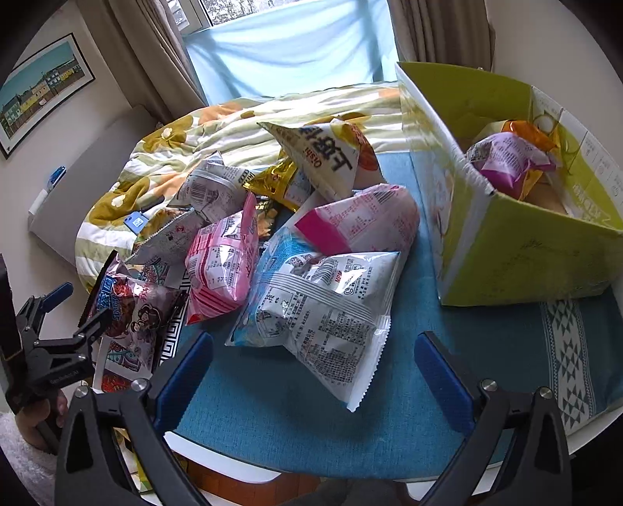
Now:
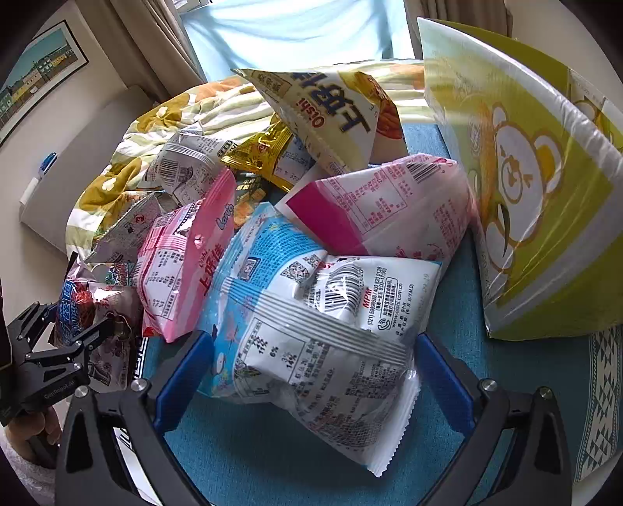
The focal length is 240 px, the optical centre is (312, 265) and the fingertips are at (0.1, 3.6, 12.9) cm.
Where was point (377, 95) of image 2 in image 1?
[358, 141]
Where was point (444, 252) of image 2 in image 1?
[403, 245]
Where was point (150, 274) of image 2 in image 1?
[210, 263]
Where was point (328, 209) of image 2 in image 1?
[324, 226]
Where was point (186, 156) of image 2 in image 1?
[213, 181]
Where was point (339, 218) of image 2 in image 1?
[332, 231]
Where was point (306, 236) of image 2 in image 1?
[309, 245]
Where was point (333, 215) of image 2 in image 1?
[328, 230]
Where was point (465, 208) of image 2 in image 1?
[413, 216]
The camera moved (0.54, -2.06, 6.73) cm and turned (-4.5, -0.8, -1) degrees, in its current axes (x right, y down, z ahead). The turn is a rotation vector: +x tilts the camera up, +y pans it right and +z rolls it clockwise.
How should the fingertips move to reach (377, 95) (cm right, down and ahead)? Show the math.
Same point in image 1: (358, 141)
Lens distortion: too large to triangulate
Estimated depth: about 12.1 cm
Right of the camera: about 4.2 cm
Down from the camera: about -10.9 cm
From the fingertips = (right, down, depth) - fingertips = (4.2, -10.9, 12.1) - (0.1, 3.6, 12.9) = (4.1, -14.5, -0.8) cm
Between the fingers? no
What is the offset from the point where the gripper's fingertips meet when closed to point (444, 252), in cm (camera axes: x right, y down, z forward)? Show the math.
Same point in image 1: (403, 245)
Lens distortion: too large to triangulate
Estimated depth: about 11.6 cm
Right of the camera: about 7.2 cm
Down from the camera: about -0.7 cm
From the fingertips = (right, down, depth) - fingertips = (7.2, -0.7, 11.6) - (0.1, 3.6, 12.9) = (7.1, -4.3, -1.3) cm
Between the fingers? no
